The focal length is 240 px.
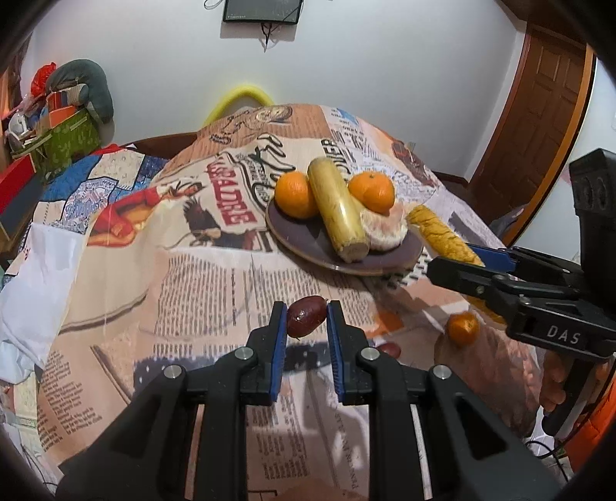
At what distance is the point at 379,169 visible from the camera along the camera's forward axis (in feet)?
1.55

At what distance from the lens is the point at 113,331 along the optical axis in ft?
0.51

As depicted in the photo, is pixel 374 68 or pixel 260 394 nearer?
pixel 260 394

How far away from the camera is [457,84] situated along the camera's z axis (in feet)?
4.04

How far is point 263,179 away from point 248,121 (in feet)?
0.95

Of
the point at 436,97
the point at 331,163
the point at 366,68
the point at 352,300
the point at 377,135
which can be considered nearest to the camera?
the point at 352,300

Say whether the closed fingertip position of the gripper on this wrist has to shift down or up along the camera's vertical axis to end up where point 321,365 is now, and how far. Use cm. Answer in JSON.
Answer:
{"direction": "down", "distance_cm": 5.4}

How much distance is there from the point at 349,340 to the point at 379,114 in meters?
1.70

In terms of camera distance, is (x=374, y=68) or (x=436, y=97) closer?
(x=374, y=68)

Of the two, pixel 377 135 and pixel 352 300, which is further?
pixel 377 135

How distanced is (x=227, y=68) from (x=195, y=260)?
1329 mm

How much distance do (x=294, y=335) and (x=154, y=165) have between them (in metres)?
0.85

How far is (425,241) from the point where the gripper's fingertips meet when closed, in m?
0.09

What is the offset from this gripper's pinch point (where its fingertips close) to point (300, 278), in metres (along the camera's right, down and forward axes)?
(-0.008, -0.007, 0.091)

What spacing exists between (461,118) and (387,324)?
2.13 metres

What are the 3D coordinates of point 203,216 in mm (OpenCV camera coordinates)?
(-118, -36, 245)

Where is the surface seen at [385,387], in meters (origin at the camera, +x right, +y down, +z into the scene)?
(0.023, 0.042, 0.061)

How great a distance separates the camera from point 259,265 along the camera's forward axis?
221 mm

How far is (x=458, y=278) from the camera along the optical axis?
0.382 feet

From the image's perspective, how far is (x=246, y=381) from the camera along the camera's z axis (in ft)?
0.22

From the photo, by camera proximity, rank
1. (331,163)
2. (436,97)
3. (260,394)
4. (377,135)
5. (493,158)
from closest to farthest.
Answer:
(260,394) → (331,163) → (377,135) → (436,97) → (493,158)

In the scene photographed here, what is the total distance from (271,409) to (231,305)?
8.9 centimetres

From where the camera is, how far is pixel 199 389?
0.06 m

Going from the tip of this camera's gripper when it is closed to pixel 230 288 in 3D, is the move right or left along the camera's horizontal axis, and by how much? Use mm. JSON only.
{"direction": "left", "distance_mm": 68}

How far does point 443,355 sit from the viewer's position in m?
0.18

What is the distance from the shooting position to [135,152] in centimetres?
63.6

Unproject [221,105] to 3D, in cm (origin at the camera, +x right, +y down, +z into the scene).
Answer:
(-50.3, -82.5, 111.3)
